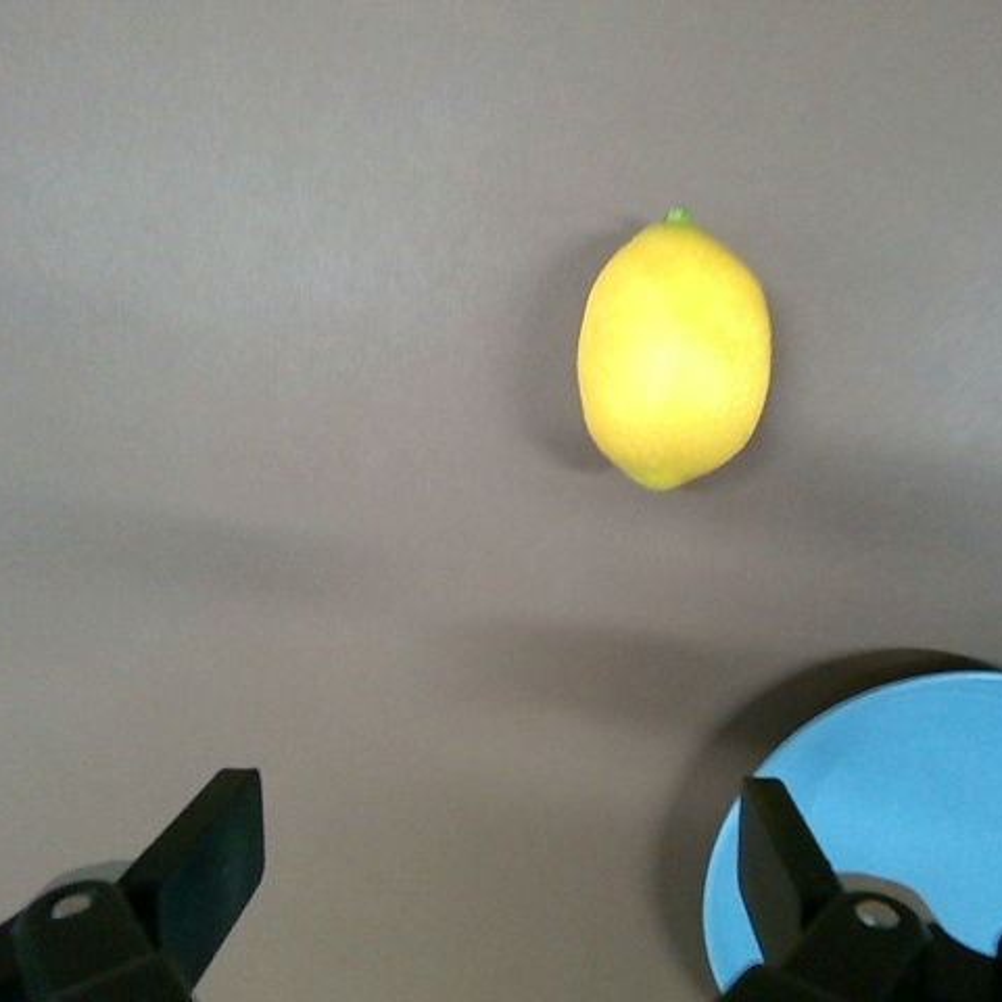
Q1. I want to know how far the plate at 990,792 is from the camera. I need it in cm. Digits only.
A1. 33.6

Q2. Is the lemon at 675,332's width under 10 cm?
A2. Yes.

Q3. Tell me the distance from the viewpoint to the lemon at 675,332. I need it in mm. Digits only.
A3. 244

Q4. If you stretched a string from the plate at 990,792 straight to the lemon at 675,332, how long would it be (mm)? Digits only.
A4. 243

